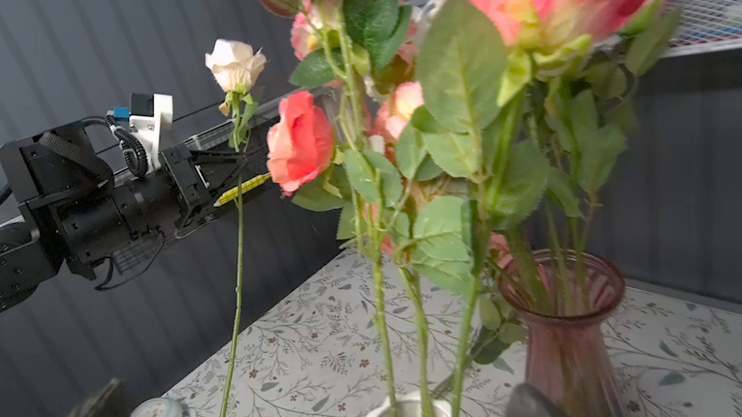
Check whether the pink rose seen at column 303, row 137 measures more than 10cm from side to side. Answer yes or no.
no
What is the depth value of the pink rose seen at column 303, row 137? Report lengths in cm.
29.8cm
